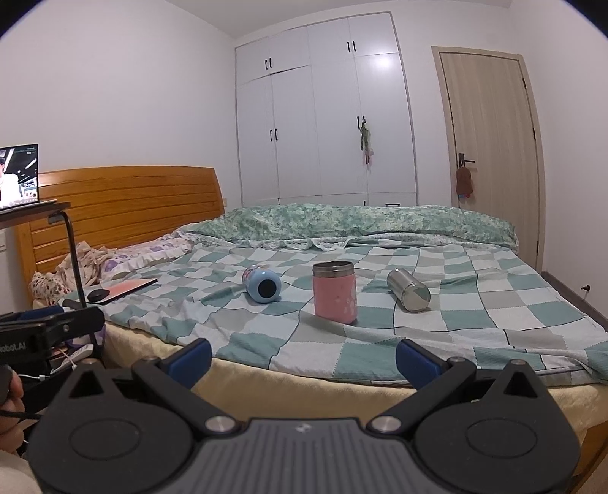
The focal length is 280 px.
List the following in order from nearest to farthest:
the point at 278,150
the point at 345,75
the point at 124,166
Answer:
1. the point at 124,166
2. the point at 345,75
3. the point at 278,150

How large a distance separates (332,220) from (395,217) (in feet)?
1.038

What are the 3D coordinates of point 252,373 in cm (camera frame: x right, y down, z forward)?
(-7.7, 14.3, 39.0)

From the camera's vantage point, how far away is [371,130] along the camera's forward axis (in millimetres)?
2166

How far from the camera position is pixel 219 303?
0.660 metres

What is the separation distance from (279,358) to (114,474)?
1.278 feet

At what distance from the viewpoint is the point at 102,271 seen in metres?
1.008

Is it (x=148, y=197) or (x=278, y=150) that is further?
(x=278, y=150)

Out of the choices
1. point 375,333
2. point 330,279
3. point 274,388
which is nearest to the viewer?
point 274,388

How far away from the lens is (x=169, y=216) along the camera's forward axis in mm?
1825

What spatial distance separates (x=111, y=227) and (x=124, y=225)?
0.304 feet

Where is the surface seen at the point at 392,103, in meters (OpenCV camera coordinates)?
(0.751, -1.473, 2.025)

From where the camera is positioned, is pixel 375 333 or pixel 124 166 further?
pixel 124 166

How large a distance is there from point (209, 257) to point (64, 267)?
2.275 ft

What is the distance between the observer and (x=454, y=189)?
202.8 centimetres

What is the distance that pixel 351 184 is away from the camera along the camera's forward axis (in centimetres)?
236.4

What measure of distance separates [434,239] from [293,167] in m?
1.786

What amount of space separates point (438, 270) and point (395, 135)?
69.62 inches

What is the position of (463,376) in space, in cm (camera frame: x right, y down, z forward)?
(5.0, 3.2, 7.6)

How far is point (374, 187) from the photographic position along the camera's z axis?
2.290 metres

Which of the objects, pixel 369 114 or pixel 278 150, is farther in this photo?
pixel 278 150

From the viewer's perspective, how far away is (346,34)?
1947 millimetres

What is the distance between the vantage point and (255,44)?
228.8cm
